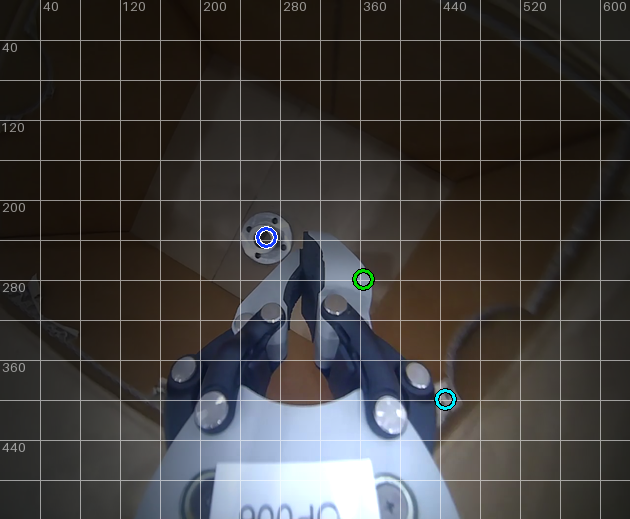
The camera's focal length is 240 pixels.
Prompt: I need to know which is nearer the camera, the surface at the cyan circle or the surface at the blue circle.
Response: surface at the cyan circle

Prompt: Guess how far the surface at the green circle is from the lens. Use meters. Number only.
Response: 0.102

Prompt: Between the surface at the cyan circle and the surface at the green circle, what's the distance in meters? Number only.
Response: 0.070

